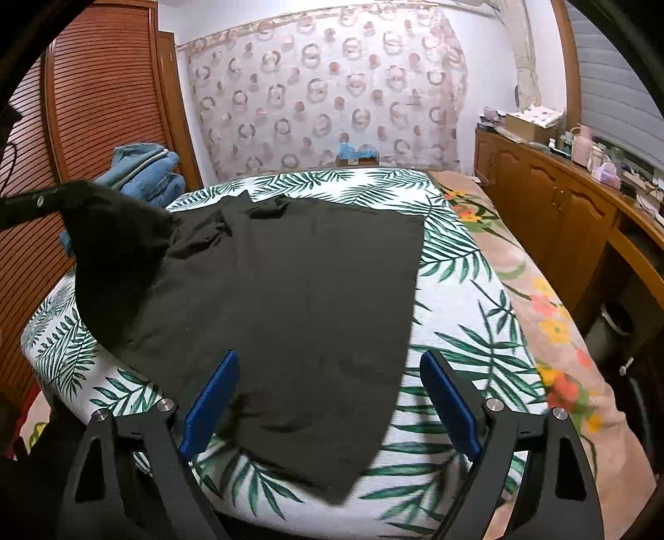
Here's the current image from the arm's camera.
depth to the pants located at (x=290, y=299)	18.2 cm
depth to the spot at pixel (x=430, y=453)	9.2 cm
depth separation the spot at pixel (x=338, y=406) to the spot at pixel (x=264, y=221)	16.4 cm
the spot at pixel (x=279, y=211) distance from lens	29.1 cm
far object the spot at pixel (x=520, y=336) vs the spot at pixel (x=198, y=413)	the spot at pixel (x=520, y=336)
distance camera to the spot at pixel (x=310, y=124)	171.3 cm
